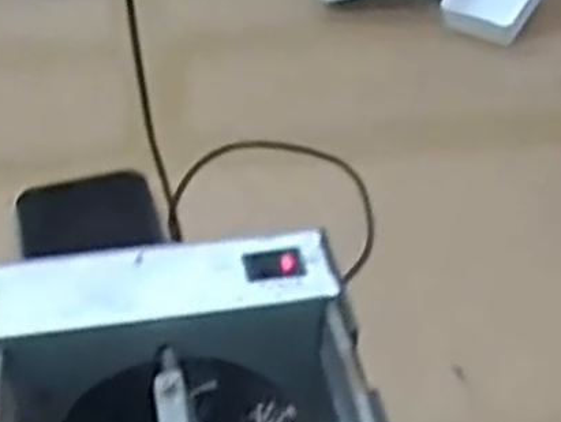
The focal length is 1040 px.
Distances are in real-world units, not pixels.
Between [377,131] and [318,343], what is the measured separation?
34.2 centimetres

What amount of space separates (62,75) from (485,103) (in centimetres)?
29.0

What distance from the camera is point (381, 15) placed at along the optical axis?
0.781 m

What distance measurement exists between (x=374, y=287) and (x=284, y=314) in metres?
0.209

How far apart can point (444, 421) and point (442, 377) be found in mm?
26

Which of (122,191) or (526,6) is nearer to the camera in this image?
(122,191)

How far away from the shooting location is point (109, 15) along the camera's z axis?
78.2cm

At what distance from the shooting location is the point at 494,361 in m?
0.526

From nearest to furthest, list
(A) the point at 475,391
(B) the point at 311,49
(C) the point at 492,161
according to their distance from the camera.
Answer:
(A) the point at 475,391
(C) the point at 492,161
(B) the point at 311,49

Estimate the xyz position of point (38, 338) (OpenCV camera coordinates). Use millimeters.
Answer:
(-82, 43, 347)

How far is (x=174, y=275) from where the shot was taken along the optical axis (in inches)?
14.34

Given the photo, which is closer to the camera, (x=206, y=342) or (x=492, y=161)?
(x=206, y=342)

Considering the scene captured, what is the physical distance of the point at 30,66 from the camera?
2.387 feet

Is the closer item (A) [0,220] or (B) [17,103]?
(A) [0,220]

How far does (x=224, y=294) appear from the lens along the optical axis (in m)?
0.359

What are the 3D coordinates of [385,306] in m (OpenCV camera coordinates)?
(0.056, 0.051, 0.554)

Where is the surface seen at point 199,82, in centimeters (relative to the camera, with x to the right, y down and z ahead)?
(-5.6, -8.9, 72.4)

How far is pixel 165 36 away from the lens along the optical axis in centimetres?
75.2

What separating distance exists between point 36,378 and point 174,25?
452 millimetres

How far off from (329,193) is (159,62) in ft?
0.603

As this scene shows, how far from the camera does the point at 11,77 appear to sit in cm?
71.8

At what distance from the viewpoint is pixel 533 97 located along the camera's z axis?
0.714 m

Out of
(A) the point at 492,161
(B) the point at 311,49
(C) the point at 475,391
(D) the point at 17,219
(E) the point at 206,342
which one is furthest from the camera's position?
(B) the point at 311,49
